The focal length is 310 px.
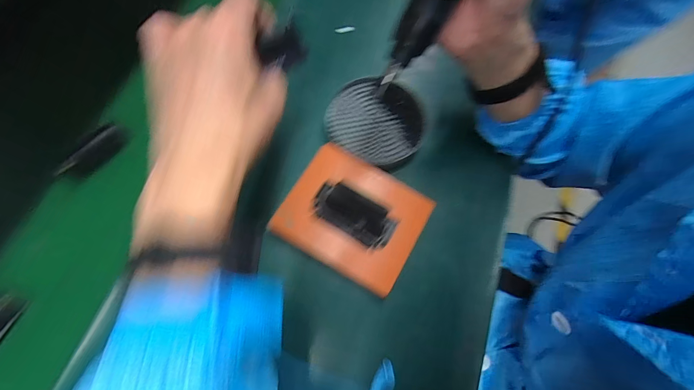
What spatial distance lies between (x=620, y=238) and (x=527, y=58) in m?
0.171

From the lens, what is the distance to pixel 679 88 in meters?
0.263

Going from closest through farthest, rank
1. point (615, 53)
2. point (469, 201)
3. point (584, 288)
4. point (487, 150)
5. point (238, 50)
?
point (238, 50)
point (584, 288)
point (469, 201)
point (487, 150)
point (615, 53)

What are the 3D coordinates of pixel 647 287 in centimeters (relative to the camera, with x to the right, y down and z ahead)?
(21.3, 6.5, 22.0)

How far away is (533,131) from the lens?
1.076ft

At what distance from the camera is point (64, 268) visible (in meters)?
0.353

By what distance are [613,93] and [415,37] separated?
0.229 metres

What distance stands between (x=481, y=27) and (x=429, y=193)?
6.52 inches

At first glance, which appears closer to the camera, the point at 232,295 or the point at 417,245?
the point at 232,295

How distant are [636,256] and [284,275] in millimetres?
300

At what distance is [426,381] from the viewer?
0.965 feet

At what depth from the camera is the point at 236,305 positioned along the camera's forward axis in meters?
0.152

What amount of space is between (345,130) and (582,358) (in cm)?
30.6

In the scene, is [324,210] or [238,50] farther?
[324,210]

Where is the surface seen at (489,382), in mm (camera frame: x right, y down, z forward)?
(178, 234, 388)

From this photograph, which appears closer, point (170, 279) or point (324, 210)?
point (170, 279)

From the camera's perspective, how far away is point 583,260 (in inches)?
11.27

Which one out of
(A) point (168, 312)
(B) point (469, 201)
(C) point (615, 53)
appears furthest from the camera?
(C) point (615, 53)

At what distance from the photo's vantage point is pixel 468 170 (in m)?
0.370

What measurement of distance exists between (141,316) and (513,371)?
1.381 ft

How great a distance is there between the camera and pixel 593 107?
0.316 m

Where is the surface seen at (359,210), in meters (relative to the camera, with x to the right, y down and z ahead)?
(0.013, 0.017, 0.332)

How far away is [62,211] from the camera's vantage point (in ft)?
1.133
